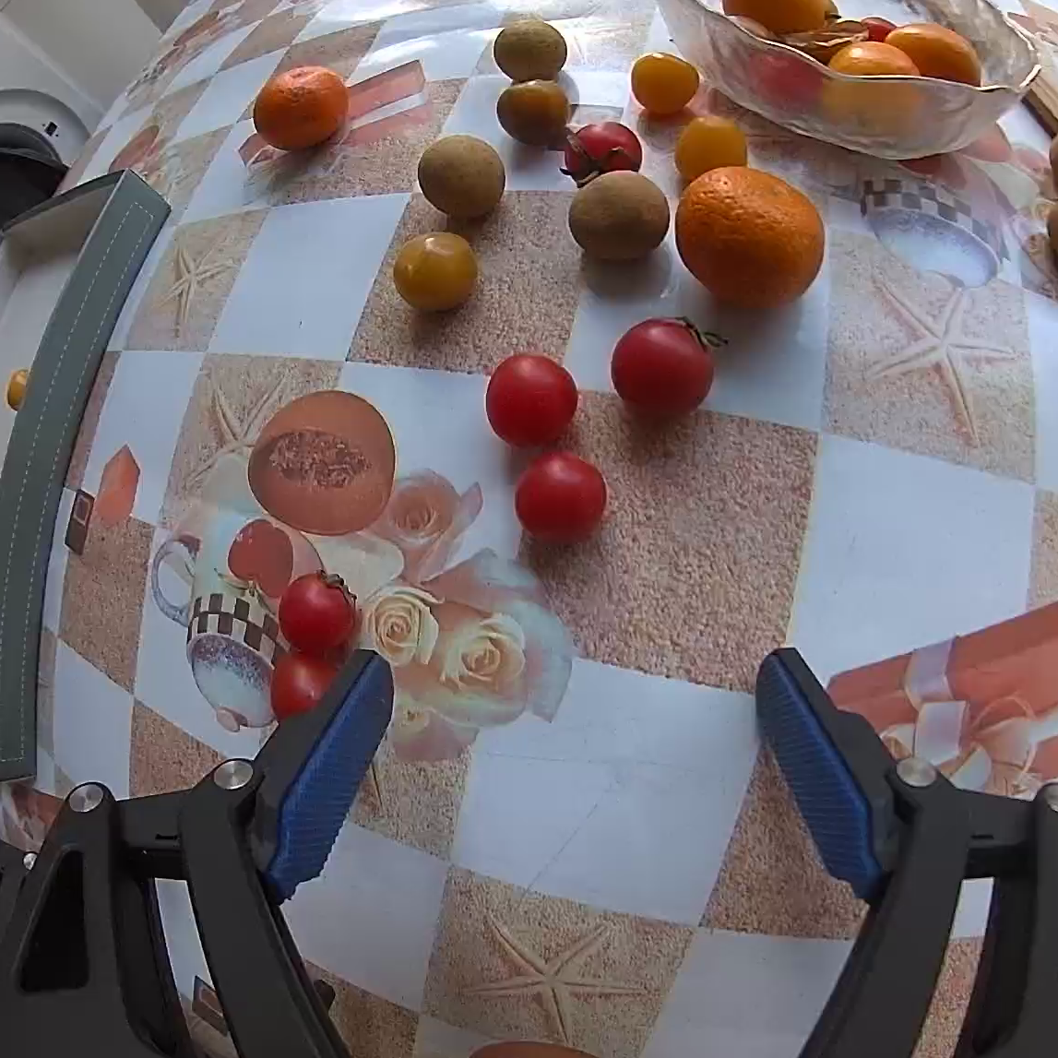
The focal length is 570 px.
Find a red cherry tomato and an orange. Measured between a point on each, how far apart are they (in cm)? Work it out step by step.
Red cherry tomato: pixel (532, 394), depth ≈ 12.4 cm
Orange: pixel (748, 235), depth ≈ 10.9 cm
Gap in the image plane ≈ 5.8 cm
Depth gap = 12.4 - 10.9 = 1.5 cm
Straight-line distance = √(gap in the image plane² + depth gap²) = √(5.8² + 1.5²) = 6.0 cm
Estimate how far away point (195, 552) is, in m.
0.155
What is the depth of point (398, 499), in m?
0.145
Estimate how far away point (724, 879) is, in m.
0.114
